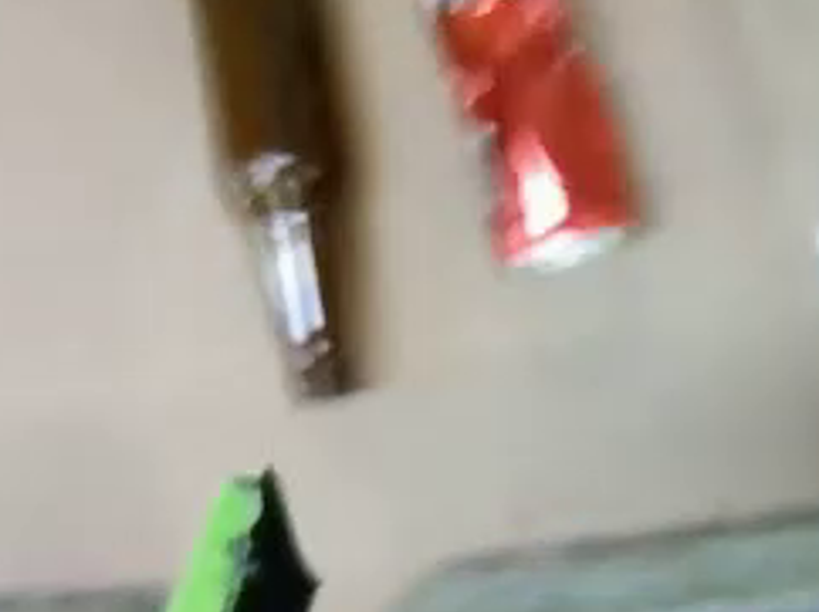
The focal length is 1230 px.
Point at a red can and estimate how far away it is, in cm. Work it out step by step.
Position in the image: (526, 86)
Edge pixels: (458, 103), (595, 63)
Size in pixels = sqrt((595 - 458)^2 + (103 - 63)^2) = 143 px
Actual size: about 5.1 cm
Depth = focal length * actual size / size in pixels = 1230 * 5.1 / 143 = 43.9 cm
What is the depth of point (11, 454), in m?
0.523
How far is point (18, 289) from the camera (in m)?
0.526
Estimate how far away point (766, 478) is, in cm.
44.2
